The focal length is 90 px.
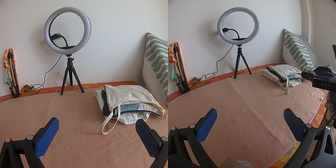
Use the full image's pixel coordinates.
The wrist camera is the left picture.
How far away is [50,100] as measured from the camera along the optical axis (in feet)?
1.570

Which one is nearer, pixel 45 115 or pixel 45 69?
pixel 45 115

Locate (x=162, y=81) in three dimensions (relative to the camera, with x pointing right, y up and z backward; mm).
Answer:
(516, 29, -458)

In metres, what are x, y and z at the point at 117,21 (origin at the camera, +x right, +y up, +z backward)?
(0.207, 0.428, -0.491)

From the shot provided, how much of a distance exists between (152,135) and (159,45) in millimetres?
711

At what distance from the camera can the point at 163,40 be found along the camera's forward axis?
1.650 feet

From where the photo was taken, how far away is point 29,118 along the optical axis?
13.96 inches

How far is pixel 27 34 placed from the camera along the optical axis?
0.458 metres

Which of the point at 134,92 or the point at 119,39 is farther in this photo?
the point at 119,39

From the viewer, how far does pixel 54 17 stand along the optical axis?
360 millimetres

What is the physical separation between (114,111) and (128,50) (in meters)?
0.484

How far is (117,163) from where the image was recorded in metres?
0.176

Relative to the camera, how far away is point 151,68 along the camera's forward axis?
1.728ft

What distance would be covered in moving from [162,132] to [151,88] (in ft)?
1.252

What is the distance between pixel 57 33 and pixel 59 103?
1.296ft

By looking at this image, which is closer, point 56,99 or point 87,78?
point 56,99

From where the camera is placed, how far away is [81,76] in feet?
2.102
